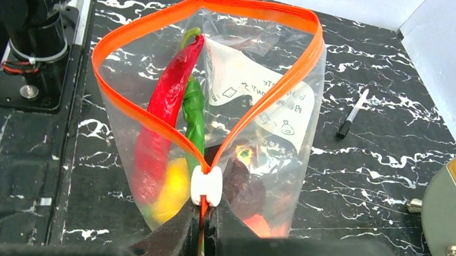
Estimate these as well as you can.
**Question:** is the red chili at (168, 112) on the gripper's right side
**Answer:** no

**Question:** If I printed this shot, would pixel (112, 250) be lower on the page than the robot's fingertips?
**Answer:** yes

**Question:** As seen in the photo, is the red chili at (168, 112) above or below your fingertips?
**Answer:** above

